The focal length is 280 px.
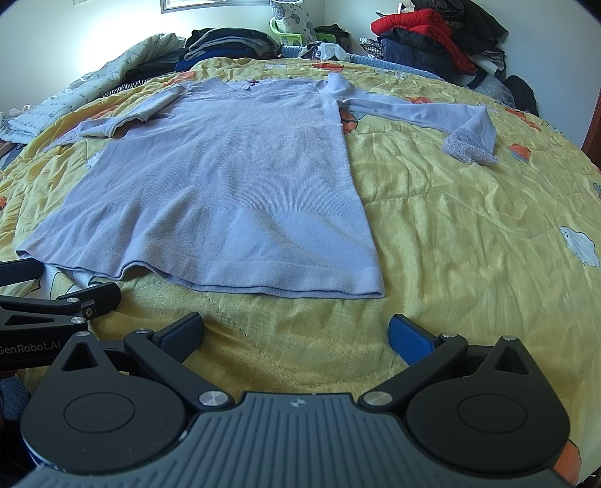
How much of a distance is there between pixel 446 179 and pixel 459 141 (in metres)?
0.09

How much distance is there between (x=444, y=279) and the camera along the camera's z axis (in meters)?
0.16

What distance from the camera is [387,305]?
0.15 meters

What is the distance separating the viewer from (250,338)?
139 millimetres

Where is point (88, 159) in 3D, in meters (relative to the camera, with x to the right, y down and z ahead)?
(-0.284, -0.127, 0.289)

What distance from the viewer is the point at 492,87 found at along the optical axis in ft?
3.91

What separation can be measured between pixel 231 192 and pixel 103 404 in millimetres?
191

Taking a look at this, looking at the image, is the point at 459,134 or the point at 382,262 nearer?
the point at 382,262

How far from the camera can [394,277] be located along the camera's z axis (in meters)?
0.17

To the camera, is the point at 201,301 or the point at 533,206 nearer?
the point at 201,301

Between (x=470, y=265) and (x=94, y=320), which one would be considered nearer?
(x=94, y=320)

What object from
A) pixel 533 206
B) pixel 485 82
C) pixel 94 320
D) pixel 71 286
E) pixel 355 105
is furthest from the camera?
pixel 485 82

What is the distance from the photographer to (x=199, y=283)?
159 millimetres

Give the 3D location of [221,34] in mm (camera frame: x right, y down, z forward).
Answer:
(-234, -680, 657)

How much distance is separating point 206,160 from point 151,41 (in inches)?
43.80

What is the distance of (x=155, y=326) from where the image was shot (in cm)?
14.0

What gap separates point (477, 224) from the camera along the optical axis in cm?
20.0

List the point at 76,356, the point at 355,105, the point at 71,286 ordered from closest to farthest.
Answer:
the point at 76,356 < the point at 71,286 < the point at 355,105

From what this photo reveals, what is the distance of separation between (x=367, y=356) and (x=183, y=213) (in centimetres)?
16.0

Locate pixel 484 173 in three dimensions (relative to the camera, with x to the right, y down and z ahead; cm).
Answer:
(20.7, -8.6, 25.0)

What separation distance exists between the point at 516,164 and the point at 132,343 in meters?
0.46

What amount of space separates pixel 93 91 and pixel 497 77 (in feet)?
7.20

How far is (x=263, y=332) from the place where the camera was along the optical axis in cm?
14.1
